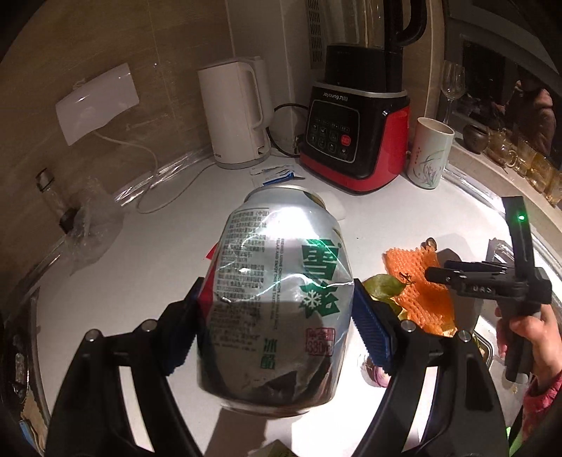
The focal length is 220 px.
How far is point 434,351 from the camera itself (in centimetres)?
5.7

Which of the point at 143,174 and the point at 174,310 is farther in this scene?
the point at 143,174

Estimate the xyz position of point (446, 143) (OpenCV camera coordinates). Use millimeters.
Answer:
(322, -164, 294)

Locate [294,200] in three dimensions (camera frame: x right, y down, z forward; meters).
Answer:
(0.009, -0.015, 0.113)

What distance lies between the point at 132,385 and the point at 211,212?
0.328m

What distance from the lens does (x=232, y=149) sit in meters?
0.461

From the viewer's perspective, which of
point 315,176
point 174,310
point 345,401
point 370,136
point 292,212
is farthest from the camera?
point 315,176

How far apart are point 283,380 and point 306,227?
6.9cm

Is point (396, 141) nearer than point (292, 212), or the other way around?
point (292, 212)

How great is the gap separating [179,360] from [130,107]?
48.5cm

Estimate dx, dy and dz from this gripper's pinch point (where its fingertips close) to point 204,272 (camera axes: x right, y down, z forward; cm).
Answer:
(-10.8, 3.0, 17.4)

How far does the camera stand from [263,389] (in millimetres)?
65

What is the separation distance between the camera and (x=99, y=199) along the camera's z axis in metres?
0.318

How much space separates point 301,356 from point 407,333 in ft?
0.141

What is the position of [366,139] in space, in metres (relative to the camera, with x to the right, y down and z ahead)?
(0.148, -0.150, 0.316)

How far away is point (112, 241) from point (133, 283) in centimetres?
14.9

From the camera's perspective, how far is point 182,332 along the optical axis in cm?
7.5

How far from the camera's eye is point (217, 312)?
8.3 centimetres

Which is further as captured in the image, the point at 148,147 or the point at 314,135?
the point at 148,147

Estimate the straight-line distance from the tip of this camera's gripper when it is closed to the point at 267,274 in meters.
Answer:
0.044

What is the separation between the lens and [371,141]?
31.5cm

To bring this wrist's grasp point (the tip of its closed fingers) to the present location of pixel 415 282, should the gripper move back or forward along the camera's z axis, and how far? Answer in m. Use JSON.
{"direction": "forward", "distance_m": 0.103}

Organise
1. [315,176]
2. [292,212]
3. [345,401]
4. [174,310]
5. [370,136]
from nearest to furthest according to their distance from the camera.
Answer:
1. [174,310]
2. [292,212]
3. [345,401]
4. [370,136]
5. [315,176]

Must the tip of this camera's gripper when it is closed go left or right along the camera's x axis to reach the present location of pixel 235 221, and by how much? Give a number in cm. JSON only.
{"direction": "left", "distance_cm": 2.1}

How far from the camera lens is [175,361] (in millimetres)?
66

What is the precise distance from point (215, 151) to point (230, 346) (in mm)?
493

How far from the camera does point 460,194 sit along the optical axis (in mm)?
363
